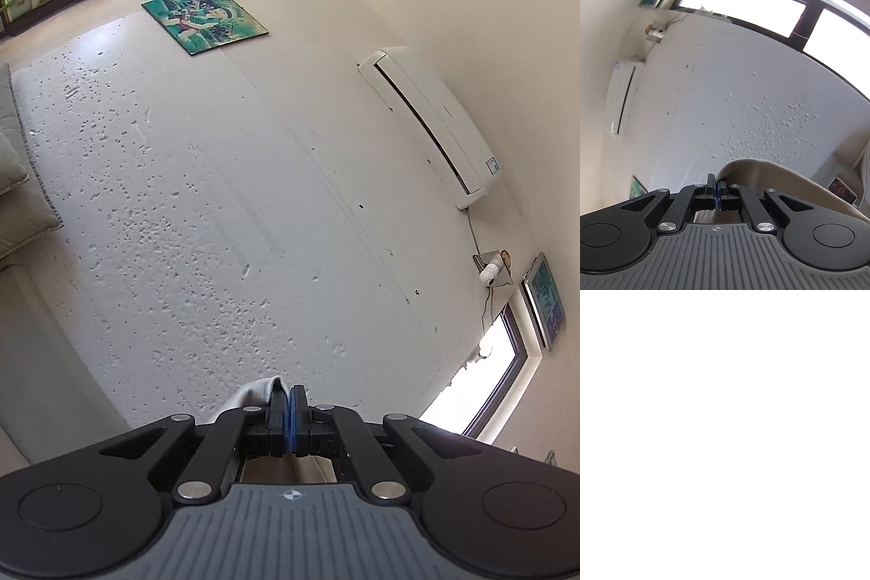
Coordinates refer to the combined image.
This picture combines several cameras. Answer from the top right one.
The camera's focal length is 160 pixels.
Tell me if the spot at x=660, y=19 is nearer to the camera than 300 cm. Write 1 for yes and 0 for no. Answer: 1
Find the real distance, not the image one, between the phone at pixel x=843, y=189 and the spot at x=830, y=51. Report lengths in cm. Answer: About 80.5 cm.
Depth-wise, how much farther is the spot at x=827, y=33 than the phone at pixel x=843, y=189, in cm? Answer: About 11.5 cm.
